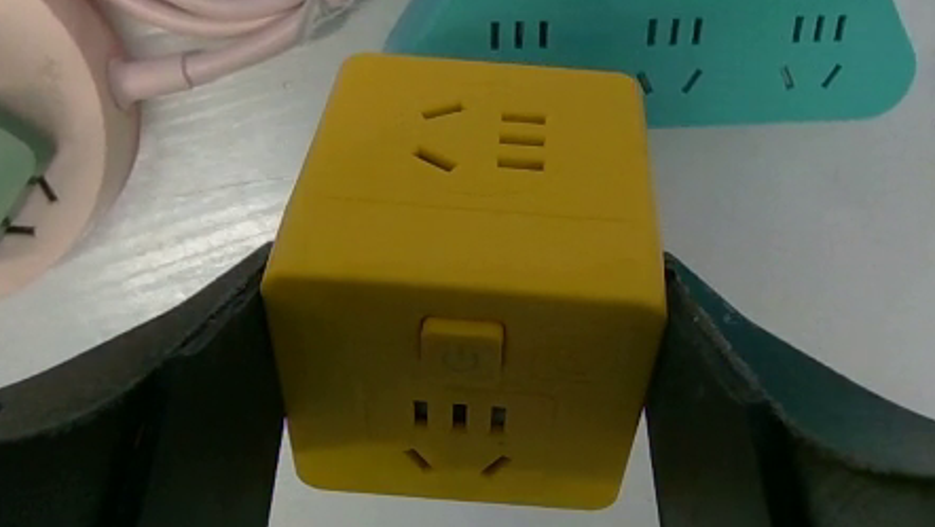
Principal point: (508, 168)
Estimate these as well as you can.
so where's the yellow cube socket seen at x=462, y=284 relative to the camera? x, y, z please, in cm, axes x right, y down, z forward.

[-0.7, 1.6, 11.6]

